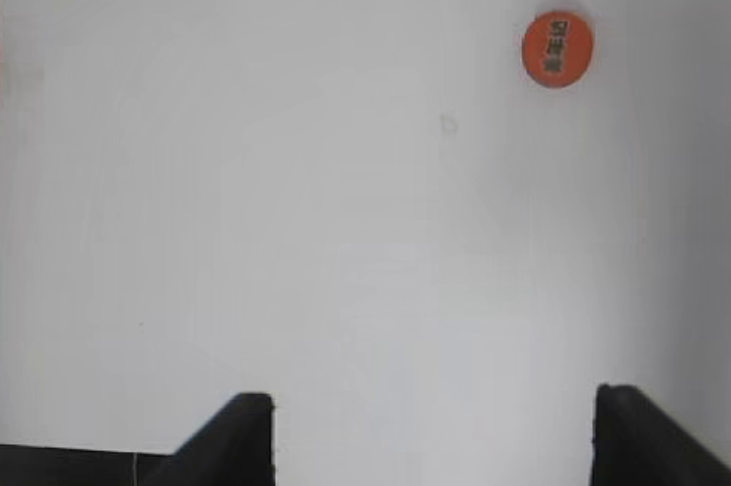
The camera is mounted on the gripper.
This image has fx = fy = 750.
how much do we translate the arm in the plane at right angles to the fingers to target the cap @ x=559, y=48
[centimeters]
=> The offset is 5.6 cm to the right and 3.4 cm up.
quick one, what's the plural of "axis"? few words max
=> It's "axes"
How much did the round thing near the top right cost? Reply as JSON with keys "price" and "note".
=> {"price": null, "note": "can't tell the price from the photo"}
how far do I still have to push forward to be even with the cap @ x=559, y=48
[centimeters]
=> The cap @ x=559, y=48: 22.5 cm.
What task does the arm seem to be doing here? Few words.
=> Possibly approaching a small round object to pick up
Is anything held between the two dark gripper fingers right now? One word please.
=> No
